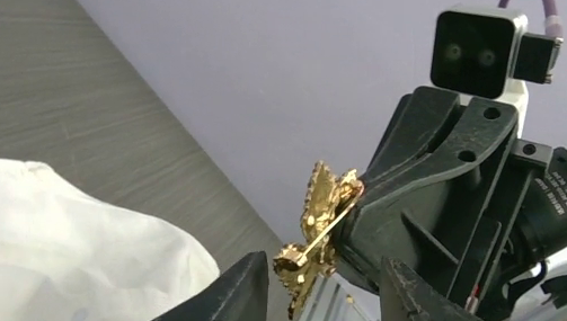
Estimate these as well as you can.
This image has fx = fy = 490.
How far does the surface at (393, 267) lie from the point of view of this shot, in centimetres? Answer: I'd say 12.4 cm.
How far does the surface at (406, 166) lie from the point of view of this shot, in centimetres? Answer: I'd say 19.7 cm.
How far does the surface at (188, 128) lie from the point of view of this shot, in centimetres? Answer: I'd say 85.9 cm.
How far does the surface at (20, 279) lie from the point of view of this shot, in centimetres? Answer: I'd say 40.5 cm.
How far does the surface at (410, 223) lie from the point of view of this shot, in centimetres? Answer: I'd say 17.9 cm.
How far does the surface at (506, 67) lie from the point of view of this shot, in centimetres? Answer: I'd say 24.3 cm.
